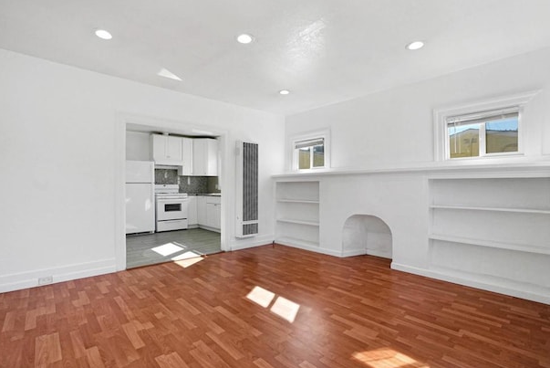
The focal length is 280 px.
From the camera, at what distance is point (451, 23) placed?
2.50m

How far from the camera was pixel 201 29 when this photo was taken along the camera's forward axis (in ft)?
8.53

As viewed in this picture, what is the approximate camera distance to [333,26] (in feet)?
8.35

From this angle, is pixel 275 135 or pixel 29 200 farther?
pixel 275 135

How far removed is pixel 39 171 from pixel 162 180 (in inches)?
158

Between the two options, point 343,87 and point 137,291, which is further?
point 343,87

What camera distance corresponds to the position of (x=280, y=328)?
89.8 inches

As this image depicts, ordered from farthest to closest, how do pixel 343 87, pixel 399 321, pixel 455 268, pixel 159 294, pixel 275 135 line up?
pixel 275 135 → pixel 343 87 → pixel 455 268 → pixel 159 294 → pixel 399 321

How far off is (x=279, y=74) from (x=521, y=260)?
3.52m

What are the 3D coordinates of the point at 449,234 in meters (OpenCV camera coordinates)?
(2.21, 0.64, 3.59)

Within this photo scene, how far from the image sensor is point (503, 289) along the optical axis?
9.93 ft

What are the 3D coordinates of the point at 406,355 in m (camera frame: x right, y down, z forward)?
(0.88, 1.15, 1.91)

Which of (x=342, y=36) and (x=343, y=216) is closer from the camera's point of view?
(x=342, y=36)

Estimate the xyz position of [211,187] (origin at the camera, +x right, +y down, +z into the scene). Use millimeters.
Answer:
(-1812, 100, 7909)

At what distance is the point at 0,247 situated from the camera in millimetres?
2975

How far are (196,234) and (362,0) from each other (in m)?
5.65

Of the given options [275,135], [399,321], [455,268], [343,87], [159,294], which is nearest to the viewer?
[399,321]

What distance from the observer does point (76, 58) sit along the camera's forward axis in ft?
10.5

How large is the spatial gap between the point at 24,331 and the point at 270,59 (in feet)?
11.2

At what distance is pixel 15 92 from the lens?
304 cm

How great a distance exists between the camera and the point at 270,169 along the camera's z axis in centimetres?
560

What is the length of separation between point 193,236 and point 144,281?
281cm

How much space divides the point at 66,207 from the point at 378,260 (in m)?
4.35
